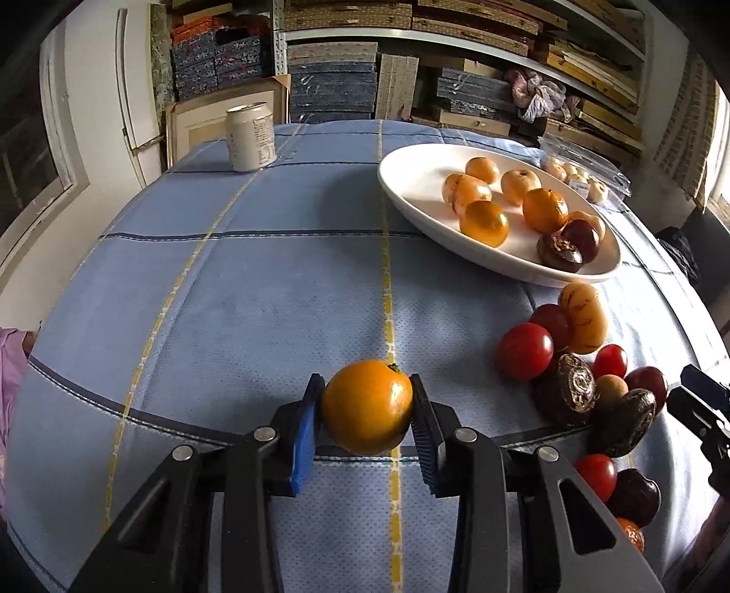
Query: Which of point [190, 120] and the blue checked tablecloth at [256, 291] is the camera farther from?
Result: Point [190, 120]
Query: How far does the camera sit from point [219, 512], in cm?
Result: Approx. 9.0 centimetres
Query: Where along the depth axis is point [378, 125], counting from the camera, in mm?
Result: Approx. 454 millimetres
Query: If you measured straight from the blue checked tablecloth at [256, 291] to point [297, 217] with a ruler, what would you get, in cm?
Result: Approx. 9.2 centimetres
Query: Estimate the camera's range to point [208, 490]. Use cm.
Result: Approx. 6.0 centimetres
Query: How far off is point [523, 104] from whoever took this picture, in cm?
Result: Approx. 84.9 centimetres
